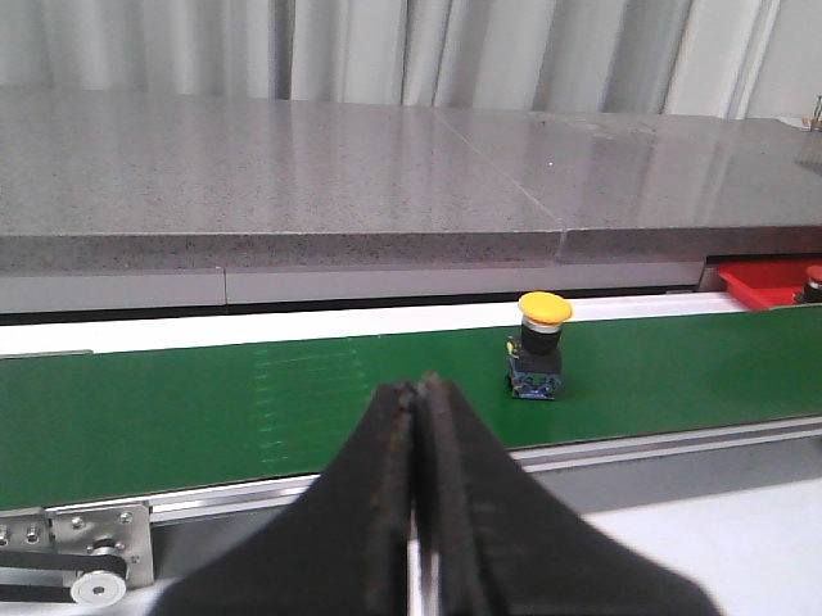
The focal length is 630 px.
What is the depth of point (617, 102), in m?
1.42
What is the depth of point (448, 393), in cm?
11.1
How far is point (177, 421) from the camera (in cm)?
41.7
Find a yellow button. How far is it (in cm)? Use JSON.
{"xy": [549, 308], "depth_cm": 44.5}
